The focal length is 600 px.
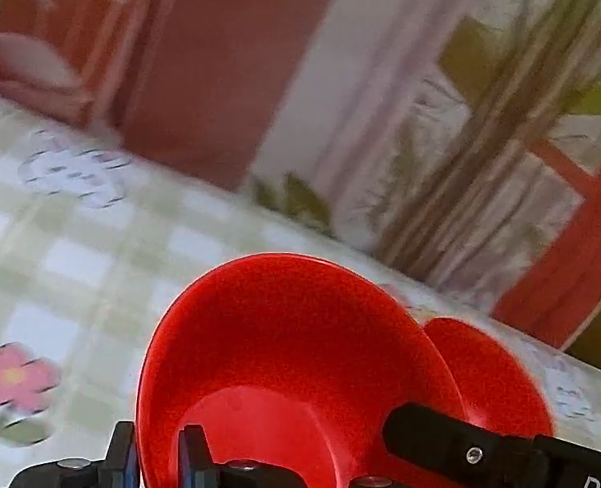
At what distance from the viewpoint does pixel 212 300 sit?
17.1cm

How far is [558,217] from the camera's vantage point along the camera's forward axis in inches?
21.12

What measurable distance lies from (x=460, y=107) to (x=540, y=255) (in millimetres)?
178

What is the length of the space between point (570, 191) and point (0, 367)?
492mm

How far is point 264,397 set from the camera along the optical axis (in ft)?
0.667

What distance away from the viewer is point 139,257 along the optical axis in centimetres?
36.8

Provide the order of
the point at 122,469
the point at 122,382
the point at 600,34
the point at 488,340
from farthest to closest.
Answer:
the point at 600,34
the point at 488,340
the point at 122,382
the point at 122,469

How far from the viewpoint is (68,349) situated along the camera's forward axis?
28.5cm

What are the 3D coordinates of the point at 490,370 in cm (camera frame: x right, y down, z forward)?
(13.3, 8.2, 39.0)

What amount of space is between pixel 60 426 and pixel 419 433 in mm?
165

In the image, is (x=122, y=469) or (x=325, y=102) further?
(x=325, y=102)

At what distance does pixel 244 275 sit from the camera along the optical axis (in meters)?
0.178

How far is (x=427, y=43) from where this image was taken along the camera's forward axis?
447 millimetres

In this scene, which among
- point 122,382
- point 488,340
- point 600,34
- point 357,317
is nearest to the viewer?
point 357,317

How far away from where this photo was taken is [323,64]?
461 millimetres

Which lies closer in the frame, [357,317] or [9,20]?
[357,317]

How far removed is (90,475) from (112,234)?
0.953 ft

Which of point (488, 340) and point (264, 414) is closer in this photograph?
point (264, 414)

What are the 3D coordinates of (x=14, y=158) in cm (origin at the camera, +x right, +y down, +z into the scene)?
(-19.9, -6.4, 38.7)

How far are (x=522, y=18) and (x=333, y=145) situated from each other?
196 millimetres

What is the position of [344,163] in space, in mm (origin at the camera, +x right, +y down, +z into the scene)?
(40, -70, 522)

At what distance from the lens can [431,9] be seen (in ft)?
1.402

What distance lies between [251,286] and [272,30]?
313 mm
